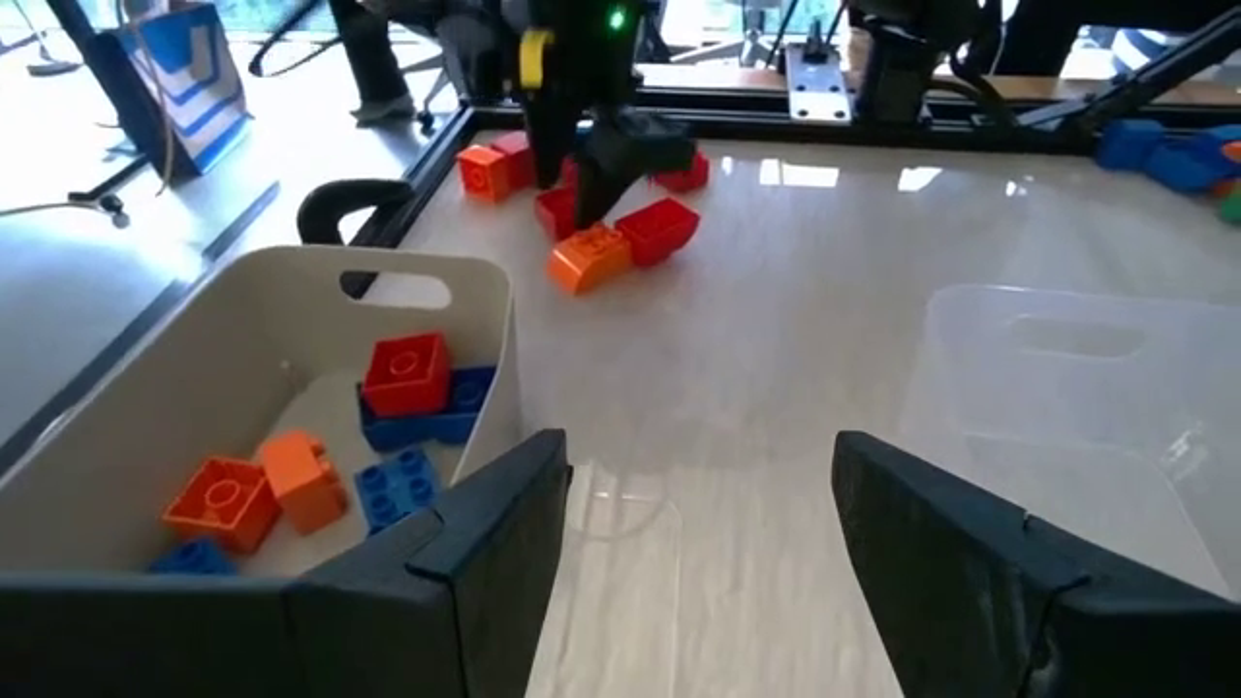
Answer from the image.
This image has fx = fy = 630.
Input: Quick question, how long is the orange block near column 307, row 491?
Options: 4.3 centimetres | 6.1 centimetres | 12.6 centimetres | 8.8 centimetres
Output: 4.3 centimetres
